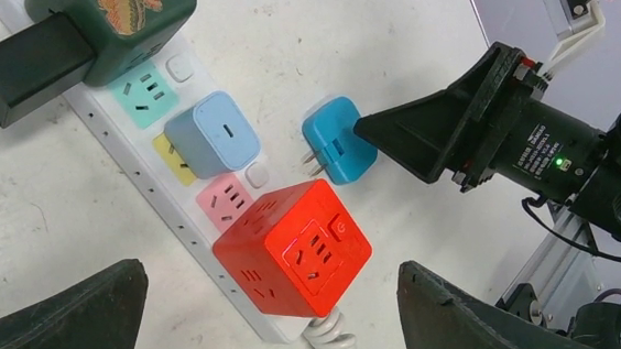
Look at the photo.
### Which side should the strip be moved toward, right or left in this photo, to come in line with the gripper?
right

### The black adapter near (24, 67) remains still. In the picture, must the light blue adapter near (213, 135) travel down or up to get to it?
up

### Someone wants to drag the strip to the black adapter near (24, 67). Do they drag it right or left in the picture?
left

